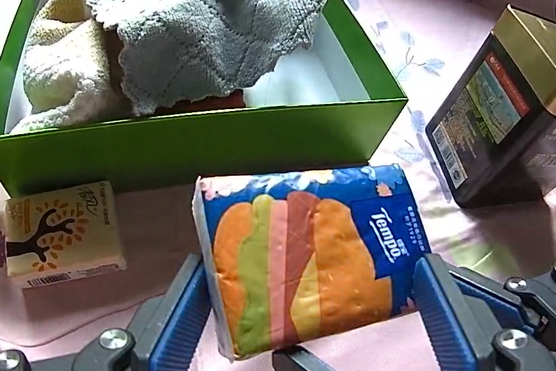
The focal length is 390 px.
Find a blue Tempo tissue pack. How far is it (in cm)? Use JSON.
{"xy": [312, 255], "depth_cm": 10.8}
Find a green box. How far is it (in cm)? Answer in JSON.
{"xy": [190, 142], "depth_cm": 21.8}
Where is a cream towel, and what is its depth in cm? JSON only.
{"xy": [69, 69], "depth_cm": 16.9}
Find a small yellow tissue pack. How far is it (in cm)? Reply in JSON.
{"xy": [62, 233], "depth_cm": 18.2}
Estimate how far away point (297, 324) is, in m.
0.10
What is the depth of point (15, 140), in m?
0.16
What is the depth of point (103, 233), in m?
0.19
